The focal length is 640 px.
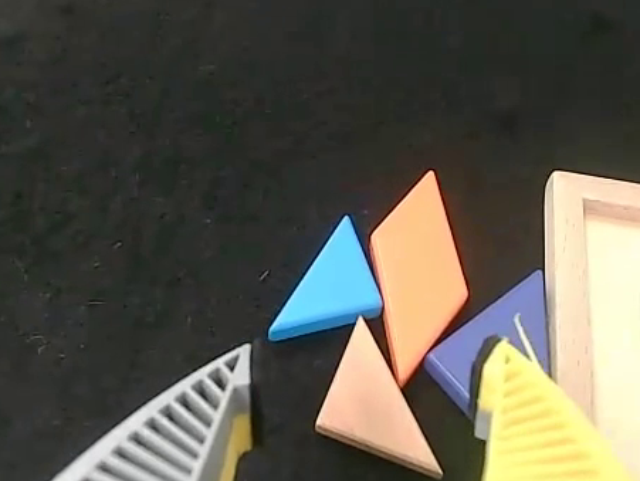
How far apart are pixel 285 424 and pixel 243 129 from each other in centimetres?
10.6

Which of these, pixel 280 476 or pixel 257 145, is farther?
pixel 257 145

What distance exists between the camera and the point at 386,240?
19.8 centimetres

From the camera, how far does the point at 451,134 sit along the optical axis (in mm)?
234

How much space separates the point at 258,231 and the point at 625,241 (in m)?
0.12

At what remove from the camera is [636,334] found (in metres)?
0.19

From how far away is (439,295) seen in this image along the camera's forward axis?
0.19m

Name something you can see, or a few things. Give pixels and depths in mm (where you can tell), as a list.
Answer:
- indigo triangle (493,332)
- orange parallelogram (419,274): 192 mm
- light blue triangle (327,292): 187 mm
- peach triangle (375,402): 173 mm

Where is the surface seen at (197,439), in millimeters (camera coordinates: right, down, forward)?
(-19, 32, 101)

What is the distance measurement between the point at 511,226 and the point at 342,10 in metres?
0.11

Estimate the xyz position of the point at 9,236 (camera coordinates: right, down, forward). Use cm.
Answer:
(-9.8, -0.1, 20.0)

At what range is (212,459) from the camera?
0.10 m

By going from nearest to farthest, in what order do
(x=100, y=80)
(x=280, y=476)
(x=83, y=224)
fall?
(x=280, y=476), (x=83, y=224), (x=100, y=80)

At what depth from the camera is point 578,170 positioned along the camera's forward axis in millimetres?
229

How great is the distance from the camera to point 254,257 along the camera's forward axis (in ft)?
0.66

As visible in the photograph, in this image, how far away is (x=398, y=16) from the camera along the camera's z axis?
0.864ft

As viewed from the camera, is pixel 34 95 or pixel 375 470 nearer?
pixel 375 470

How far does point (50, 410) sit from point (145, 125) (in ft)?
0.34
